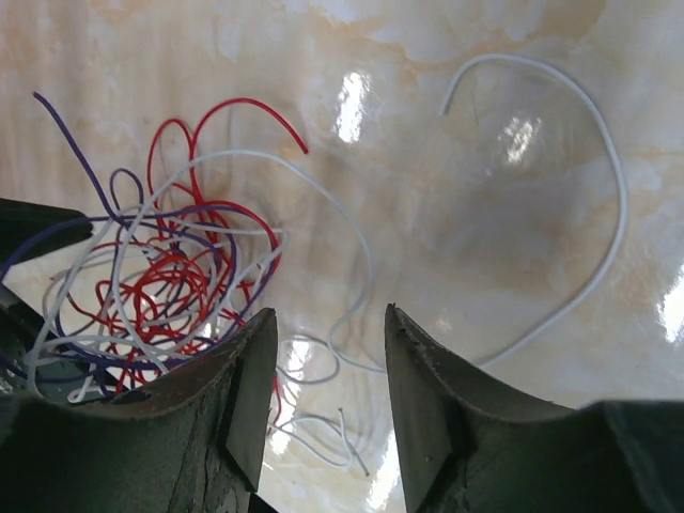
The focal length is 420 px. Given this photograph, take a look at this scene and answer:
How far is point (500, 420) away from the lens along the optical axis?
53 millimetres

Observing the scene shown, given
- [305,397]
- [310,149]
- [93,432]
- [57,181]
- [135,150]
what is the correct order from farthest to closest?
[57,181] > [135,150] > [305,397] > [310,149] > [93,432]

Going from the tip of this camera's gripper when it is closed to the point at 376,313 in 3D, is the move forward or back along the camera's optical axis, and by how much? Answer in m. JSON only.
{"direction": "forward", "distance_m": 0.029}

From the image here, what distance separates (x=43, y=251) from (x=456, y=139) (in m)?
0.175

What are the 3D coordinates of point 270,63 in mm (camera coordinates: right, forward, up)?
(-30, 174, 82)

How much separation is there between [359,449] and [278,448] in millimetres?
56

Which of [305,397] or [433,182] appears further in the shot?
[305,397]

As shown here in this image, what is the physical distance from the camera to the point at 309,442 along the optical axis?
0.723 feet

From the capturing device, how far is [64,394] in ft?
1.193

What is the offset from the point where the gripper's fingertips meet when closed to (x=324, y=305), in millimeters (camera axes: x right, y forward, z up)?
(-4, 43, 0)

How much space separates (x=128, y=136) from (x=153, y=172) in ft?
0.087

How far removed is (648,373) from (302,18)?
6.85 inches

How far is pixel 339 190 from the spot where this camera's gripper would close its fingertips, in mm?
54

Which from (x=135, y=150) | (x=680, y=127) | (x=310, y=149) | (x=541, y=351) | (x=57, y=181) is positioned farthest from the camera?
(x=57, y=181)

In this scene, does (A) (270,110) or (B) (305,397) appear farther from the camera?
(B) (305,397)

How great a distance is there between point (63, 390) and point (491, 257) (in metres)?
0.384

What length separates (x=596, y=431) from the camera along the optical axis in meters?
0.037

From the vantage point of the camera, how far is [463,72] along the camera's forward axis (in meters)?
0.137

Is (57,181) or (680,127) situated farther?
(57,181)

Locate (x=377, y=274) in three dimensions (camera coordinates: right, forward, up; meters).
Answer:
(0.015, 0.173, -0.006)

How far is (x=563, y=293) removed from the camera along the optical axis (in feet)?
0.452

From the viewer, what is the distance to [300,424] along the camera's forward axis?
8.67 inches

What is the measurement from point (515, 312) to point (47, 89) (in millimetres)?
303

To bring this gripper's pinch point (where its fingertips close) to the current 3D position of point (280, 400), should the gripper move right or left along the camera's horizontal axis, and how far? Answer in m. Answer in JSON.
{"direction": "left", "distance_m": 0.029}

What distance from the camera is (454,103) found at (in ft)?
0.462

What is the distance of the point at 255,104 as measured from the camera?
0.183 m

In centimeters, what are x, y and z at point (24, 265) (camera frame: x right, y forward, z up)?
(-26.7, 34.7, -0.5)
